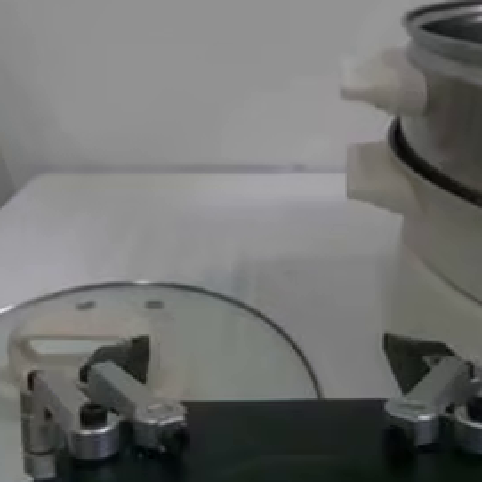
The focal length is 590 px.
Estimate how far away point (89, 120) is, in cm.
71.7
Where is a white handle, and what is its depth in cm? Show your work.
Location: (385, 82)
Endpoints: (342, 81), (425, 81)
Size in pixels = 425 − 342 = 83 px
Physical size ≈ 4.5 cm
Distance from the camera = focal length × physical size / size in pixels = 590 × 4.5 / 83 = 32.0 cm
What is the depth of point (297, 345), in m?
0.410
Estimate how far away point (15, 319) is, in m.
0.459
